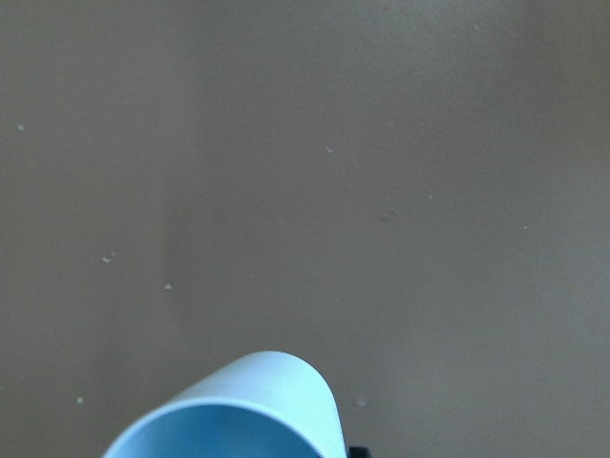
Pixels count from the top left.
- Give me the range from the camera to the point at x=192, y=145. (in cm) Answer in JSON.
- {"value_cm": 23.1}
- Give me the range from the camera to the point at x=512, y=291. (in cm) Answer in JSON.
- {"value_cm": 21.8}
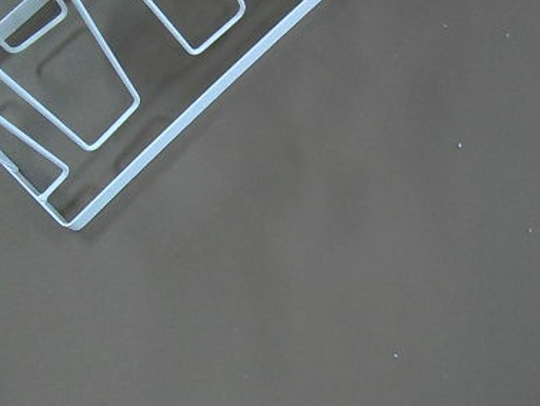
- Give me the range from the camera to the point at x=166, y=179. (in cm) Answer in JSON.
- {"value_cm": 41.8}
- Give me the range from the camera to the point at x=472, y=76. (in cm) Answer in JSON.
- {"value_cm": 40.5}
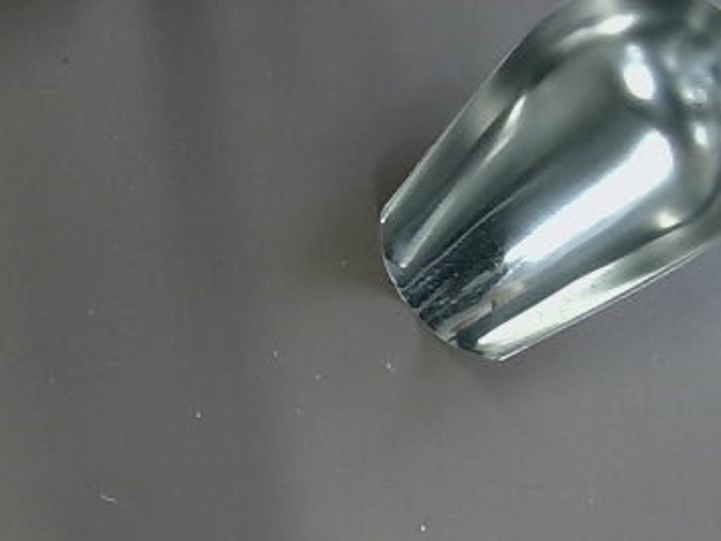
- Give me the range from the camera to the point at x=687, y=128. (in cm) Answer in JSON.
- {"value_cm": 32.6}
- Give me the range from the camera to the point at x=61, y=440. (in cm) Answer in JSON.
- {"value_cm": 35.9}
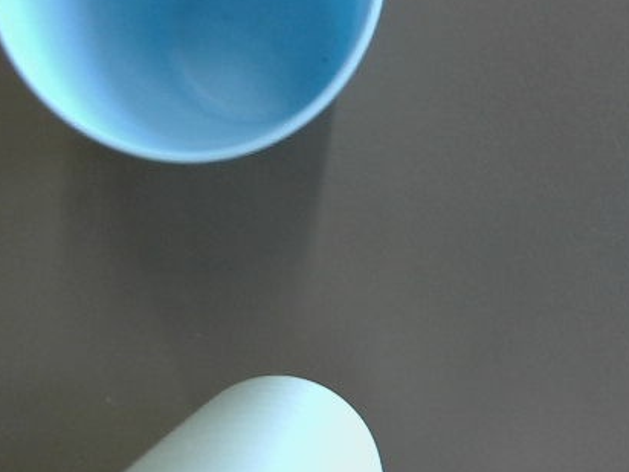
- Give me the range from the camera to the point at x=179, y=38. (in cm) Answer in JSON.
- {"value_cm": 21.3}
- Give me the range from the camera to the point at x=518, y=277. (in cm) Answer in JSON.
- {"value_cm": 21.4}
